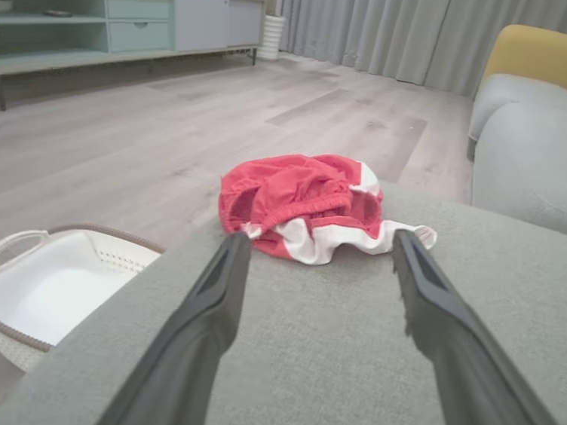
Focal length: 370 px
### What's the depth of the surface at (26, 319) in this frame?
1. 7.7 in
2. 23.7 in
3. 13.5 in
2. 23.7 in

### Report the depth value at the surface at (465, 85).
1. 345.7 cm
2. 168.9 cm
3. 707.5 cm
1. 345.7 cm

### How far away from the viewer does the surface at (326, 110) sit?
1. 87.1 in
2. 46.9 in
1. 87.1 in

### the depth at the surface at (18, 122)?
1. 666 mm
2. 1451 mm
2. 1451 mm

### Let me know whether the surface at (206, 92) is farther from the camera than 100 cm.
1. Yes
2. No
1. Yes

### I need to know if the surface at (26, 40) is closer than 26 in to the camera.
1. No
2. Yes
1. No

